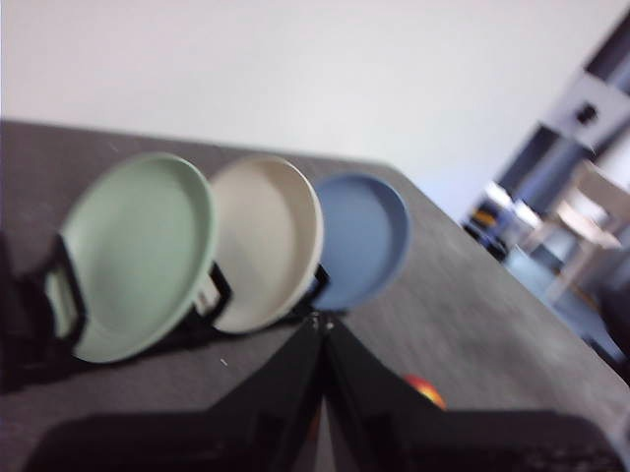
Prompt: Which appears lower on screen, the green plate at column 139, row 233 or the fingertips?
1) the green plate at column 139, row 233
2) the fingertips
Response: 2) the fingertips

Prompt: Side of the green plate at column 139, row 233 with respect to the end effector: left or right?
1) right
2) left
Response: 2) left

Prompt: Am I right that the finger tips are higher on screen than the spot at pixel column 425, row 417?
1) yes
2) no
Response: 1) yes

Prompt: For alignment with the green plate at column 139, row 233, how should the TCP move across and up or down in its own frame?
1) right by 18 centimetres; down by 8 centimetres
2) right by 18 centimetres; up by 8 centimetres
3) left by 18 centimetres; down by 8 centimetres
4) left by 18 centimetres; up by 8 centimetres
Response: 3) left by 18 centimetres; down by 8 centimetres

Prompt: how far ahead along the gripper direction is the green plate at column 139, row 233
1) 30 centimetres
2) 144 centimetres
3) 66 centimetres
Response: 1) 30 centimetres

